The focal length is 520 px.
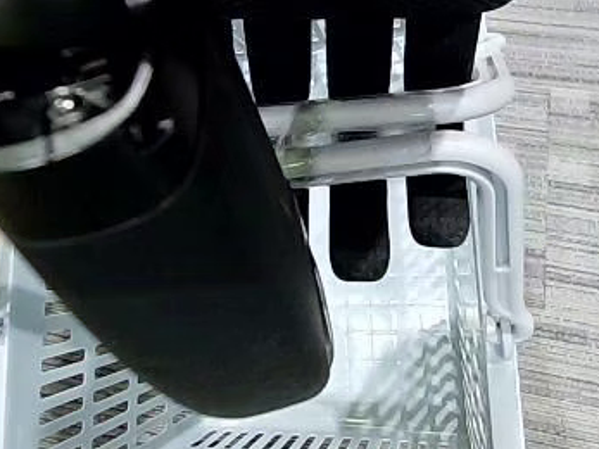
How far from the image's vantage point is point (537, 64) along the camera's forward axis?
756mm

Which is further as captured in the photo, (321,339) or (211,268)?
(321,339)

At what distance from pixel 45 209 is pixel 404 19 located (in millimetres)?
67

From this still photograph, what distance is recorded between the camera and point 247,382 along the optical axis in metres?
0.096

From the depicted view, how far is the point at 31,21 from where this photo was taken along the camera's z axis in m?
0.055

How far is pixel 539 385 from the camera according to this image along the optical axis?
0.597 m

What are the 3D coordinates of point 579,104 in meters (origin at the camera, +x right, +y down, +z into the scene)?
(0.401, -0.172, 0.720)

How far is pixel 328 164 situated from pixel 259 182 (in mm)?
31

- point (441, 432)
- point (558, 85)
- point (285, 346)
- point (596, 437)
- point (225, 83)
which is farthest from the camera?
point (558, 85)

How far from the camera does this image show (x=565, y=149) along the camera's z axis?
0.697 meters

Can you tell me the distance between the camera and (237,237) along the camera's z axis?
7.1 centimetres

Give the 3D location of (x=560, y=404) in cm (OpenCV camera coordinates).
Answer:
(29.0, 19.9, 58.8)

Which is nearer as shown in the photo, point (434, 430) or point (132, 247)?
point (132, 247)

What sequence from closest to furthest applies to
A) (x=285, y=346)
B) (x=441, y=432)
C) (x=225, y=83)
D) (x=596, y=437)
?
(x=225, y=83), (x=285, y=346), (x=441, y=432), (x=596, y=437)

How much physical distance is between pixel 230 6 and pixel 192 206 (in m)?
0.026

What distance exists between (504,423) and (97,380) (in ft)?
0.791

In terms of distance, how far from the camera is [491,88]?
9.8 centimetres

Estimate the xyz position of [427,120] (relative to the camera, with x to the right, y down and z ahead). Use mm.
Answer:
(25, -21, 101)

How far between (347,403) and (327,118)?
1.341 ft

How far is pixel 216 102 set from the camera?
0.063m

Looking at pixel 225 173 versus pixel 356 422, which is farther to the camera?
pixel 356 422

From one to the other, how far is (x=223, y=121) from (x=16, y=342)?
0.934 feet

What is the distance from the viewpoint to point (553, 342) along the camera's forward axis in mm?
611
